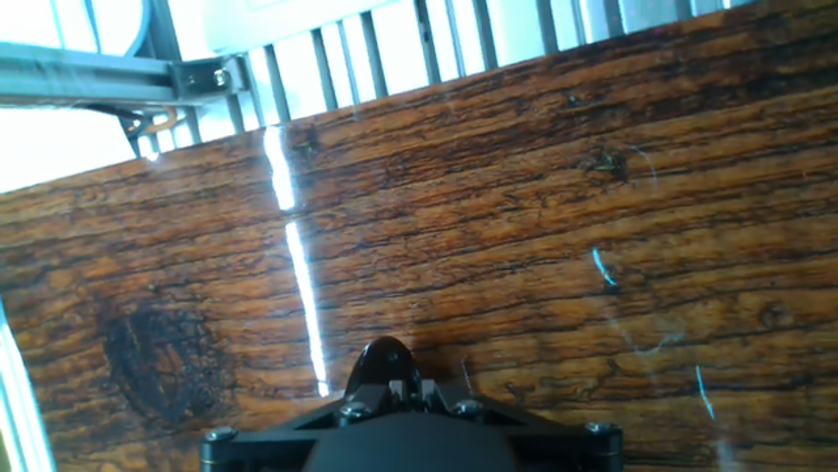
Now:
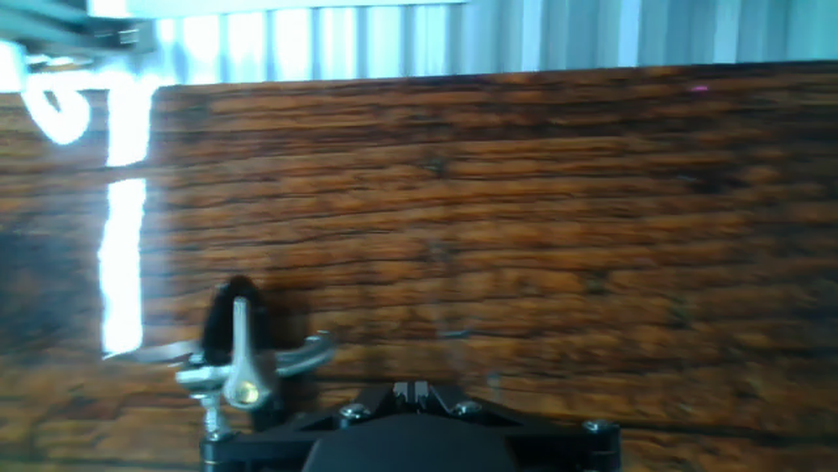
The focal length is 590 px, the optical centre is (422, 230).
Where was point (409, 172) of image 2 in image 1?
[575, 178]
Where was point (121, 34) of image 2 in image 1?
[214, 76]
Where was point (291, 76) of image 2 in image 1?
[407, 86]
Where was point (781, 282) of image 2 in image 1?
out of view
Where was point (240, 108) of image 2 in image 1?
[354, 135]
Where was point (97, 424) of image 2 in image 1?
out of view
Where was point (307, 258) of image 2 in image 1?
[459, 305]
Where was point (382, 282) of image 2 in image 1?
[563, 327]
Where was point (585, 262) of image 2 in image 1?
out of view
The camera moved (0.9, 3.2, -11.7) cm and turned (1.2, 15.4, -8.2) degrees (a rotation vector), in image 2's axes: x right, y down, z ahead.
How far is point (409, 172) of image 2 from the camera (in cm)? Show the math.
Same point in image 1: (575, 178)
Lens distortion: small
Without the rotation = (575, 178) rotated by (-1.2, -15.4, 8.2) degrees = (418, 202)
Disparity in y = 202 - 172 = 30 px
Pixels from centre = 202 - 230 = -28 px
Depth = (focal length · move down - pixels from centre · move ahead) / disparity = (590 · 3.2 - (-28) · (-11.7)) / 30 = (1888 - 327.6) / 30 = 1560.4 / 30 = 52.0 cm
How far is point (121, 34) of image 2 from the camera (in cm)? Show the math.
Same point in image 1: (214, 76)
Lens distortion: small
Without the rotation = (214, 76) rotated by (-1.2, -15.4, 8.2) degrees = (43, 24)
Disparity in x = 43 - 121 = -78 px
Pixels from centre = 43 - 422 = -379 px
Depth = (focal length · move right - pixels from centre · move ahead) / disparity = (590 · 0.9 - (-379) · (-11.7)) / (-78) = (531 - 4434.3) / (-78) = -3903.3 / (-78) = 50.0 cm
